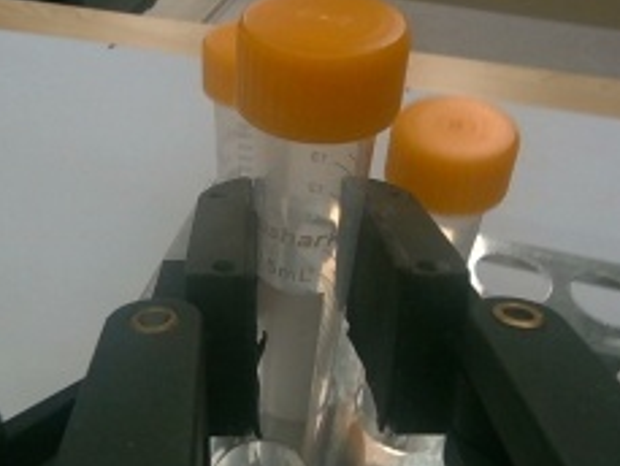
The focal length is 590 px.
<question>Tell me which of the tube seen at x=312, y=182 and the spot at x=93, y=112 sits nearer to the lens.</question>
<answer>tube seen at x=312, y=182</answer>
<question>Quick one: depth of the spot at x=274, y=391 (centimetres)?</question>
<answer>9.7</answer>
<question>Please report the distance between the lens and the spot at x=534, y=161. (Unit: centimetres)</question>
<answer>33.1</answer>
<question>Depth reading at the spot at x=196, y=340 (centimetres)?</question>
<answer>6.8</answer>
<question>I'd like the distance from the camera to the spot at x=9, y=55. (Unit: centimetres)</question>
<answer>37.6</answer>
